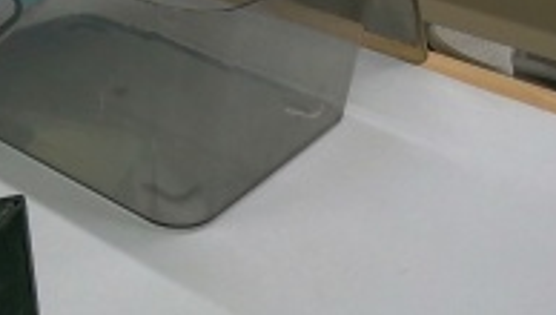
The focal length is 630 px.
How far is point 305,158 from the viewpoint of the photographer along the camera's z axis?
331 mm

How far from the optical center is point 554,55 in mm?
1417

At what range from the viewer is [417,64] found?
467mm

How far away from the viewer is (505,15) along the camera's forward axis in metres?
1.438

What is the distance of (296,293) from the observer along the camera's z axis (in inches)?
9.61

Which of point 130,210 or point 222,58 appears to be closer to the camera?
point 222,58

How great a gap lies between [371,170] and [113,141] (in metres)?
0.138

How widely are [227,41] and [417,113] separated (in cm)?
19.8

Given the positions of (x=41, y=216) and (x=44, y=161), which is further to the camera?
(x=44, y=161)

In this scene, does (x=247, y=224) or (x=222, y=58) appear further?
(x=247, y=224)

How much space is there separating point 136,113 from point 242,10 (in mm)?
60

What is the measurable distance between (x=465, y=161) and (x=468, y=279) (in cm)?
10.2

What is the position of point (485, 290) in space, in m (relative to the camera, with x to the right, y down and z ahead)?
(0.086, 0.056, 0.261)

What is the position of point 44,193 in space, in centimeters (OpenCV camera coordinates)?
(-10.5, 1.6, 27.6)

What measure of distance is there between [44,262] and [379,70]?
11.13 inches

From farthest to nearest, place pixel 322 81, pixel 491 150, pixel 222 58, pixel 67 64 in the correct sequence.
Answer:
pixel 491 150
pixel 322 81
pixel 67 64
pixel 222 58

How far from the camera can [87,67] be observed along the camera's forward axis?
0.248m

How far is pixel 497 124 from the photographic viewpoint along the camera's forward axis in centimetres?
39.6

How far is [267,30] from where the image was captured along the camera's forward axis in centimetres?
24.8

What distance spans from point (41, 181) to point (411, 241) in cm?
17.1

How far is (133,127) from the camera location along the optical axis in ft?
0.821

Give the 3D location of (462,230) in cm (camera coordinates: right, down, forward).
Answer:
(8.6, 3.5, 29.5)

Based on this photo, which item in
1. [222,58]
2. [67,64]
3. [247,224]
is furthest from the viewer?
[247,224]
